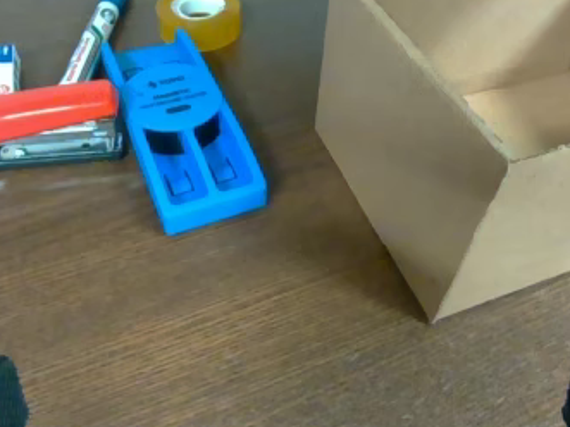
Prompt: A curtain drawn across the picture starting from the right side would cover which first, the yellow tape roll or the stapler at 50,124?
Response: the yellow tape roll

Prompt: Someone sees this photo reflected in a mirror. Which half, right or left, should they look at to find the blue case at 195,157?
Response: right

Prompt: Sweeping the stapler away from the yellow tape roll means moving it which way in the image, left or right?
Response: left

